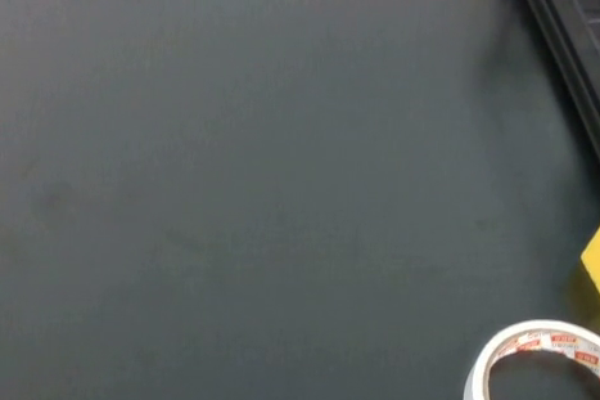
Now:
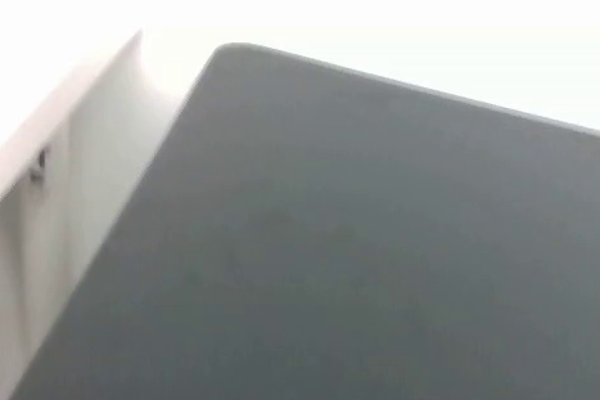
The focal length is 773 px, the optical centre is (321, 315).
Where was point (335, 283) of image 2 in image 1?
[131, 255]
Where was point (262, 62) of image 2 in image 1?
out of view
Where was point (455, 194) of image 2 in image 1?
[237, 94]
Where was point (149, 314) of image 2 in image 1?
out of view
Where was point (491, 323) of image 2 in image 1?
[286, 252]
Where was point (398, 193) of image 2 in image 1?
[179, 113]
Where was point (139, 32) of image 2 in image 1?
out of view
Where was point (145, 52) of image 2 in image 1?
out of view
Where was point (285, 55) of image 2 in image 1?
out of view
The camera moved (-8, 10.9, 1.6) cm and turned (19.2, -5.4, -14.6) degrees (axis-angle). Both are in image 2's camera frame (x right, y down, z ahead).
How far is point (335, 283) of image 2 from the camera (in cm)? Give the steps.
Match in image 1: (131, 255)
Lens distortion: small
Corrected for the turn = (131, 255) rotated by (-19.2, 5.4, 14.6) degrees = (191, 477)
Parallax in y = 477 - 283 = 194 px
Pixels from centre = 477 - 315 = 162 px
Depth = (focal length * move down - pixels from centre * move ahead) / parallax = (773 * 10.9 - 162 * 1.6) / 194 = (8425.7 - 259.2) / 194 = 8166.5 / 194 = 42.1 cm
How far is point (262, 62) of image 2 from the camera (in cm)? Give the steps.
Match in image 1: out of view, so can't triangulate
Depth ≈ 62.3 cm
